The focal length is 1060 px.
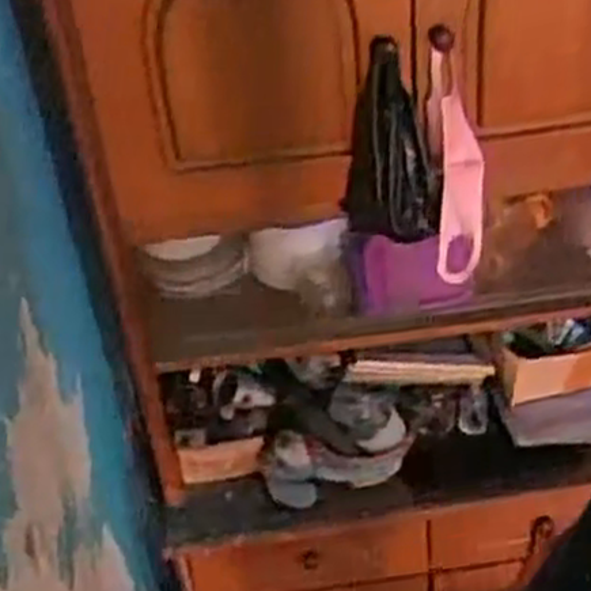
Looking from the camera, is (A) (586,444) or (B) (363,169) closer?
(B) (363,169)

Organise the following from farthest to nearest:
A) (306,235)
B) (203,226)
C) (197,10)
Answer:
(306,235), (203,226), (197,10)

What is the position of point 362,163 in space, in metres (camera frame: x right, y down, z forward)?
(0.077, -0.152, 1.217)

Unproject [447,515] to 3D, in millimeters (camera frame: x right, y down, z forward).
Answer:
(230, 333, 1594)

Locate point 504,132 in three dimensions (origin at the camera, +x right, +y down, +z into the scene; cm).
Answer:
(24.8, -19.3, 124.3)

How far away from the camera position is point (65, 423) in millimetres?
1249

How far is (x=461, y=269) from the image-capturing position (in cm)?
130.3

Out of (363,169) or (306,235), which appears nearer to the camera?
(363,169)

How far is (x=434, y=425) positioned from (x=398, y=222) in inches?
16.12

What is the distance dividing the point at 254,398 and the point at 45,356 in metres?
0.453

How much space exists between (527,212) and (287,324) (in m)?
0.376

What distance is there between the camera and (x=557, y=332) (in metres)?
1.518

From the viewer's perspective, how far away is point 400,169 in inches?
48.14

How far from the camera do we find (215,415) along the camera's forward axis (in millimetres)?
1559

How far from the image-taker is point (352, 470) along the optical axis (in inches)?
61.39

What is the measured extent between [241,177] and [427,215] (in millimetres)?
226

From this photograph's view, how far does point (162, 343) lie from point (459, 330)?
42.1 centimetres

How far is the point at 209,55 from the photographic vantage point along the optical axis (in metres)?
1.267

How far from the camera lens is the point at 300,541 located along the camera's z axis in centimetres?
157.3

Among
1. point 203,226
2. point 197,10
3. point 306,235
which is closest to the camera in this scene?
point 197,10

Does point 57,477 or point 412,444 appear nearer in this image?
point 57,477

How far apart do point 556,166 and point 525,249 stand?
0.760ft

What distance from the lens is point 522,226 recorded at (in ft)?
4.897
